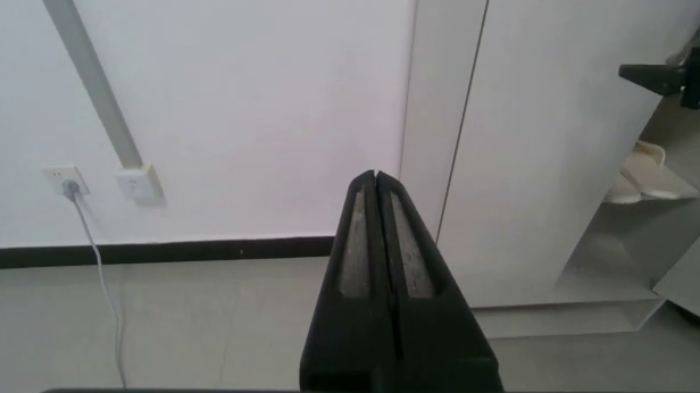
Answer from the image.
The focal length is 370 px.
1. Depth estimate for pixel column 633, row 34, please. Report lengths in meters.
roughly 0.31 m
2. Depth estimate for pixel column 55, row 317, please. Report lengths in meters.
roughly 0.64 m
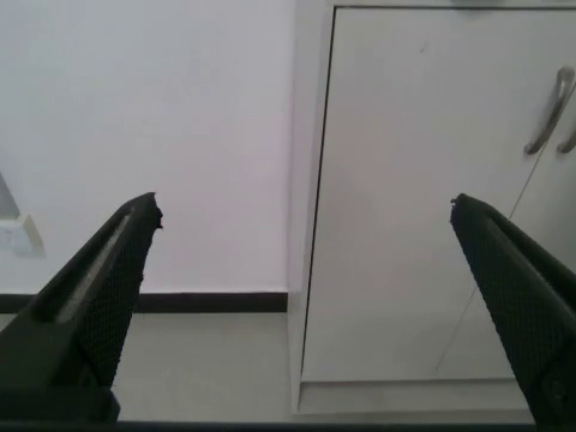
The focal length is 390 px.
3. Depth estimate for pixel column 553, row 70, please. Report lengths in meters.
roughly 0.30 m
4. Depth estimate for pixel column 0, row 265, please. Report lengths in meters.
roughly 0.65 m
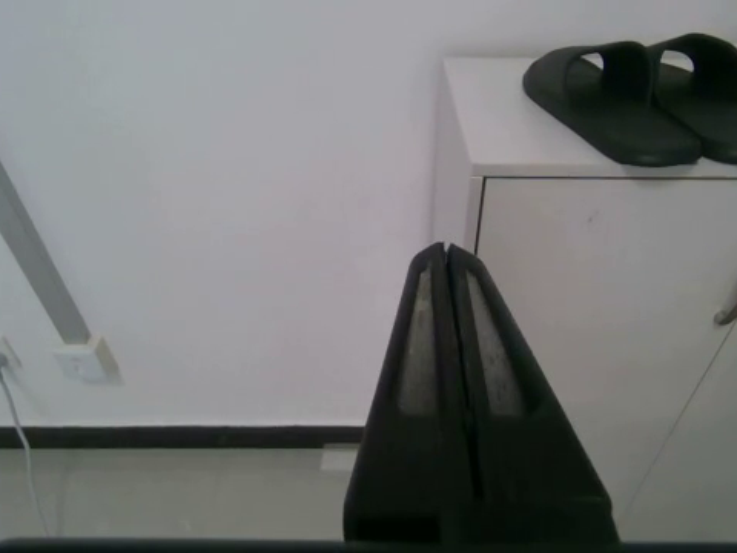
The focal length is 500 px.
5. Depth estimate for pixel column 142, row 91, please. Report lengths in meters.
roughly 0.46 m
6. Depth estimate for pixel column 72, row 255, please. Report lengths in meters.
roughly 0.57 m
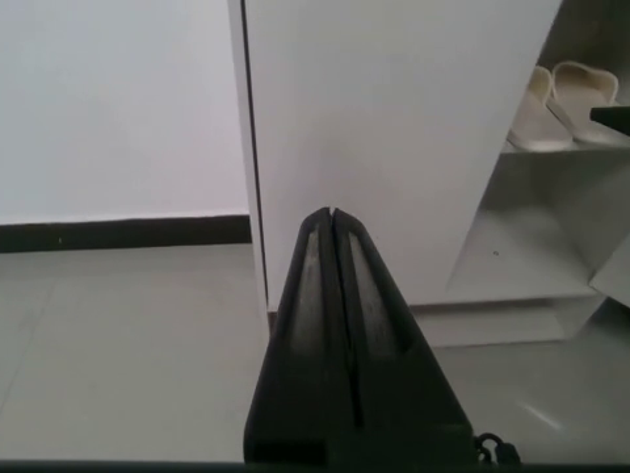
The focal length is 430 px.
7. Depth estimate for pixel column 49, row 379, please. Report lengths in meters.
roughly 0.50 m
8. Depth estimate for pixel column 612, row 193, please. Report lengths in meters.
roughly 0.46 m
